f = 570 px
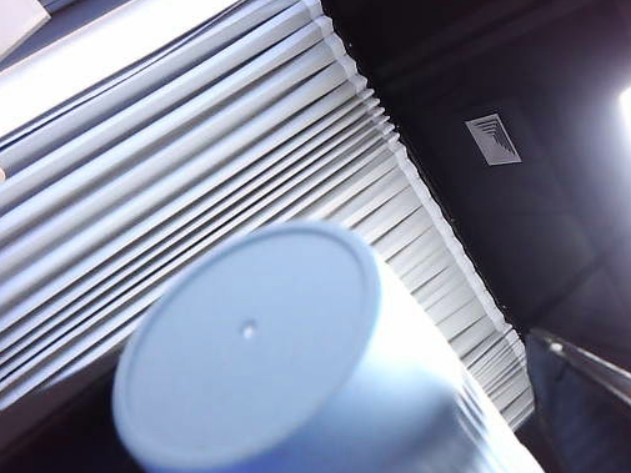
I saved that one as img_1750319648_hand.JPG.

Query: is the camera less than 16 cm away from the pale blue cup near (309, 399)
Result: yes
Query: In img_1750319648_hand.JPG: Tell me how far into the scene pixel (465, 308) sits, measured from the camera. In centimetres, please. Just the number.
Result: 296
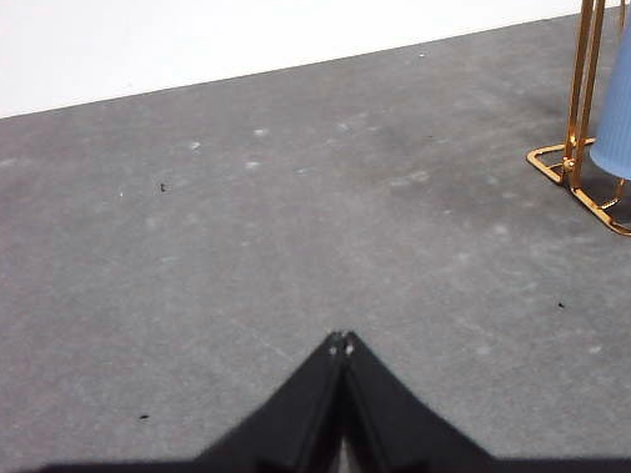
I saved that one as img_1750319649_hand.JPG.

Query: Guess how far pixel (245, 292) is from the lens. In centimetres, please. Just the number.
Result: 35
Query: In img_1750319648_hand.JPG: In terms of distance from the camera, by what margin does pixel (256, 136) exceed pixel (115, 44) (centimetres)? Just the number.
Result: 36
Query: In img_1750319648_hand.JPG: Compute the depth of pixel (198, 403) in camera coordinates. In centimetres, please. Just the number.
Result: 9
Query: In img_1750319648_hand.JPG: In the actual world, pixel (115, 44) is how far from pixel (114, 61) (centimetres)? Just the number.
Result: 6
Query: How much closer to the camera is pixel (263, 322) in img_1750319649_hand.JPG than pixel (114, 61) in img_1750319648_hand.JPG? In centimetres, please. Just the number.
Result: 178
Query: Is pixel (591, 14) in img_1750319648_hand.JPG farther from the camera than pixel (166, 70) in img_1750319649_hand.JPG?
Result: yes
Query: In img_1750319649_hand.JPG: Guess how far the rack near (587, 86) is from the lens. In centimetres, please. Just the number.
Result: 37
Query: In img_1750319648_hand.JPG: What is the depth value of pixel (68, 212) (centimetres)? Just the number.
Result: 224
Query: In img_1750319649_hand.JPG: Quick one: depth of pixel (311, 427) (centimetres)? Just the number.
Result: 9
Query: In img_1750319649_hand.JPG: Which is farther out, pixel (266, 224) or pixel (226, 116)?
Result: pixel (226, 116)
